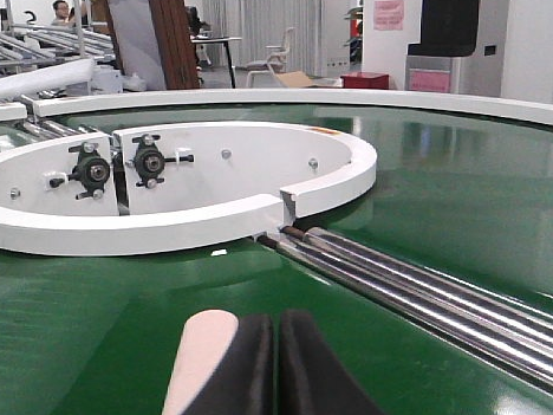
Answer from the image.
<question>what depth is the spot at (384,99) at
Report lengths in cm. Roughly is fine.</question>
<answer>Roughly 157 centimetres from the viewpoint.</answer>
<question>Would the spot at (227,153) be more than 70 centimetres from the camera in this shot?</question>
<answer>yes</answer>
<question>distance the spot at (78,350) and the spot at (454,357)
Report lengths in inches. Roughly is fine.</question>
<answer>I get 12 inches.</answer>
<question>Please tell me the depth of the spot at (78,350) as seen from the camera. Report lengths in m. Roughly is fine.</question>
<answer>Close to 0.47 metres.</answer>
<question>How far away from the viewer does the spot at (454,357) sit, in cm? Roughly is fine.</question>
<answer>Its depth is about 45 centimetres.</answer>
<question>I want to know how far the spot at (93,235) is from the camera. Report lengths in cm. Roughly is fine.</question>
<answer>About 63 centimetres from the camera.</answer>
